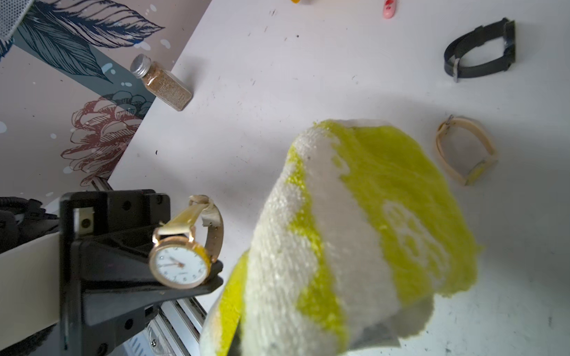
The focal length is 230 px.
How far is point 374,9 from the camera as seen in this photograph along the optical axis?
37.2 cm

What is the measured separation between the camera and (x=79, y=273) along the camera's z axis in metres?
0.129

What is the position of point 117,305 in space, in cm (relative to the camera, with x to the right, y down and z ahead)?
(-9.8, 7.0, 12.9)

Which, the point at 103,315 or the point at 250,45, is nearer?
the point at 103,315

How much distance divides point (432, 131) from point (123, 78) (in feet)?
2.183

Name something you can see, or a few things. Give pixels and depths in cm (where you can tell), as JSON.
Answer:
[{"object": "dial", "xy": [179, 263], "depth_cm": 11.7}, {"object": "yellow-and-white cloth", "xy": [351, 239]}, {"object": "beige-strapped watch", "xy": [466, 150], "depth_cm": 27.2}]

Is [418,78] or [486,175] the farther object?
[418,78]

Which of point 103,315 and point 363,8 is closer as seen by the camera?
point 103,315

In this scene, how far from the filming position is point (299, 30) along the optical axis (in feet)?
1.402

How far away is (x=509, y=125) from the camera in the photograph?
263 millimetres

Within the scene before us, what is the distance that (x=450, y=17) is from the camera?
321mm

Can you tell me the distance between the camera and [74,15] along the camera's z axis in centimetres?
44.9

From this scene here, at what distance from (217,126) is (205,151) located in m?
0.051

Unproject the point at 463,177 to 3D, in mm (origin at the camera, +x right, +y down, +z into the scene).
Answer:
(177, 0, 249)

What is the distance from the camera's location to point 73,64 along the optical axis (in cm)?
47.5

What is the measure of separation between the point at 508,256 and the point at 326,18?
0.393 meters

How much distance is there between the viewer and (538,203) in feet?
0.778

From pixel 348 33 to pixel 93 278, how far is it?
1.399 ft
